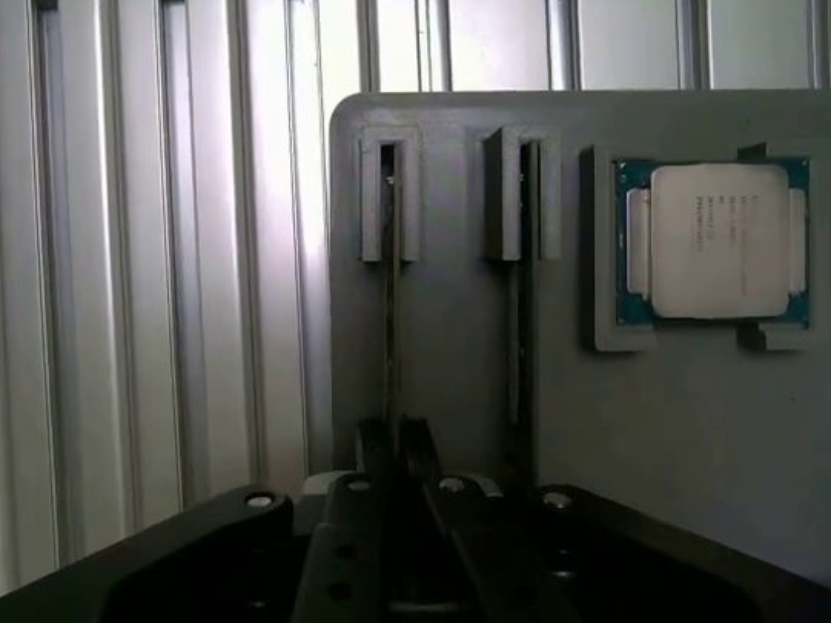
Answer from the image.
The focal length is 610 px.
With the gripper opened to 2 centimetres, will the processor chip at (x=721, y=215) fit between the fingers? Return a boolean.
false
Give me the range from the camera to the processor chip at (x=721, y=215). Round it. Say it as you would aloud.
sixteen centimetres
